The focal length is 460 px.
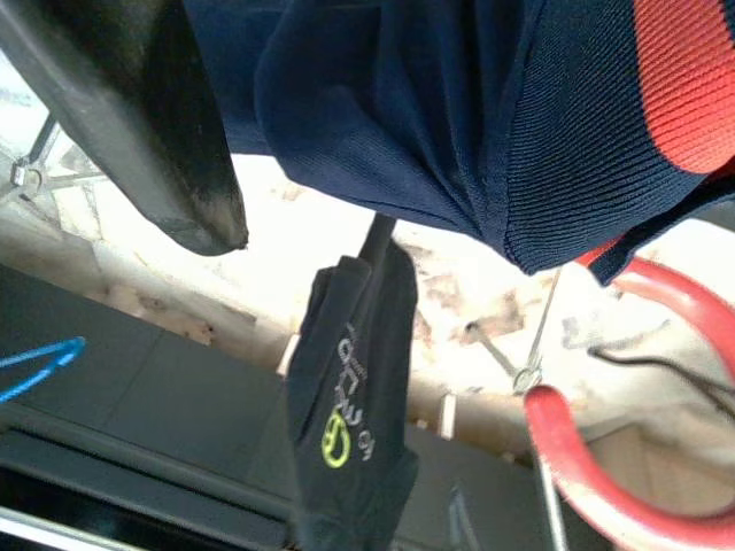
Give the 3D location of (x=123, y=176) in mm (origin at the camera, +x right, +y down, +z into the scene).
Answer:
(-35, -16, 65)

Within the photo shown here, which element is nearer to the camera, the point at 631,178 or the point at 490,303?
the point at 631,178

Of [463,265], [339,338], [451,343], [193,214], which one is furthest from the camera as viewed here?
[451,343]

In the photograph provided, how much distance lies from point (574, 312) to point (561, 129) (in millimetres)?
1125

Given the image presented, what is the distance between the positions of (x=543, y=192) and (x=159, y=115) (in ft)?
0.219

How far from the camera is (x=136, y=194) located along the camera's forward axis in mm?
67

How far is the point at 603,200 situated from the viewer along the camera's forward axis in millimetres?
80

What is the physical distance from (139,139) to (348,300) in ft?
2.008

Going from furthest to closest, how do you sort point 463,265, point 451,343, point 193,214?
point 451,343 → point 463,265 → point 193,214

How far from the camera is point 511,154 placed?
89 millimetres

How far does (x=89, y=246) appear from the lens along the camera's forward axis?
4.157ft

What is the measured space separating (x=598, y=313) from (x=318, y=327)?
76.8cm

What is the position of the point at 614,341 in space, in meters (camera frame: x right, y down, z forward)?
(0.625, 0.142, 1.144)

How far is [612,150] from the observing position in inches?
3.01

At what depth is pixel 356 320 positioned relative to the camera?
0.693 metres

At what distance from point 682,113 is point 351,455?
0.690m

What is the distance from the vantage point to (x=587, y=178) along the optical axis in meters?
0.080

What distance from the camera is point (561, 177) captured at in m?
0.083

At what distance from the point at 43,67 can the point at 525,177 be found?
77 mm

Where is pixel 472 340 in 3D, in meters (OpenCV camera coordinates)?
(0.282, 0.148, 1.222)

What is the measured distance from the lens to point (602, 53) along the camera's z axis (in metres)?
0.075

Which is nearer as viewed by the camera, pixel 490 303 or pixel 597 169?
pixel 597 169

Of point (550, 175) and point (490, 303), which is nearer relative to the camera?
point (550, 175)
